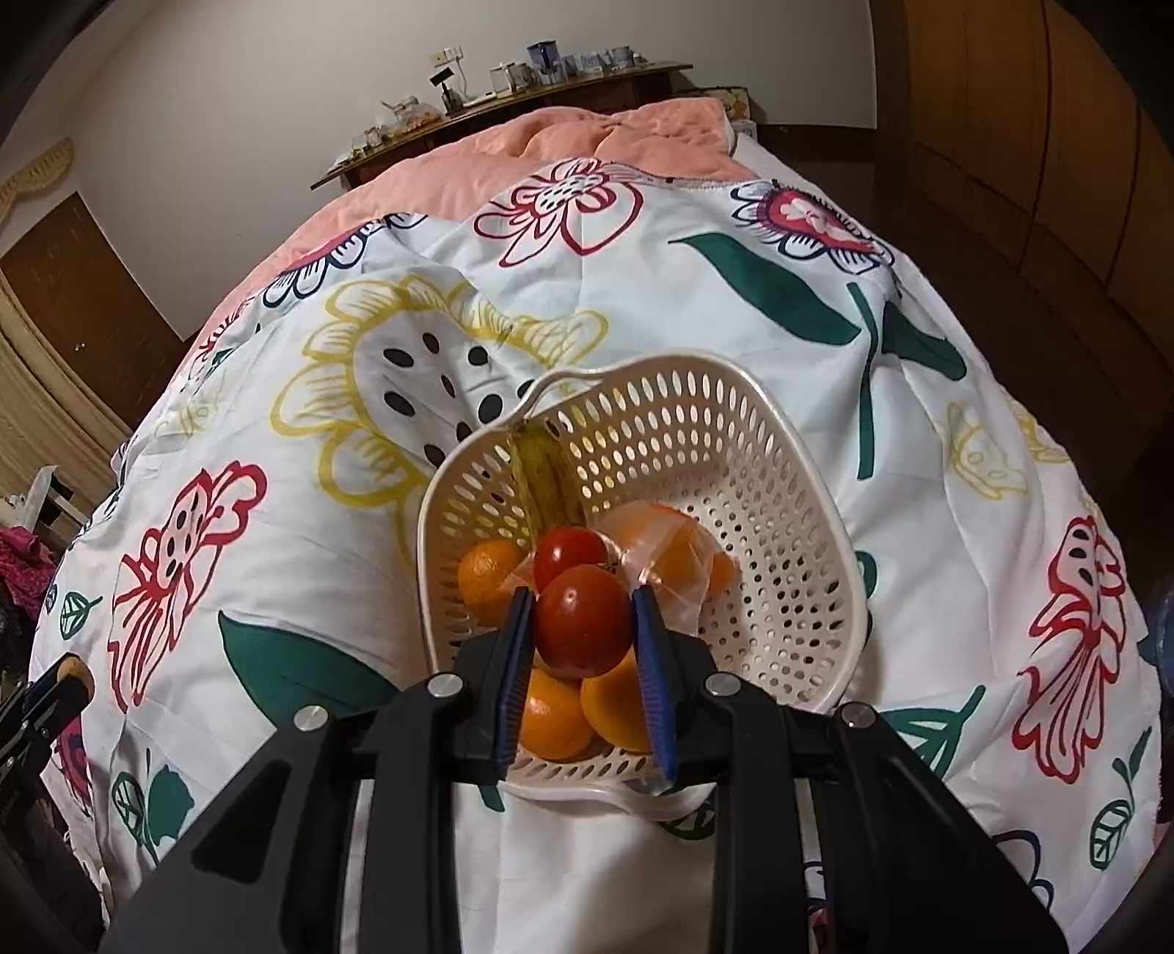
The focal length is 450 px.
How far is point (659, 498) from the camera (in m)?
0.24
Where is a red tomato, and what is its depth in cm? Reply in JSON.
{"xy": [582, 621], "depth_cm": 11.0}
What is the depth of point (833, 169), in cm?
189.7
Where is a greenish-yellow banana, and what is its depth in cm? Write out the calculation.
Position in the image: (543, 478)
Edge pixels: (514, 490), (575, 471)
Span in the image = √((575 − 514)² + (490 − 471)²) = 64 px
Actual span ≈ 3.0 cm
Distance = focal length × actual span ÷ span in the image = 450 × 3.0 ÷ 64 = 21.1 cm
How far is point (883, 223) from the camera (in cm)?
148.9
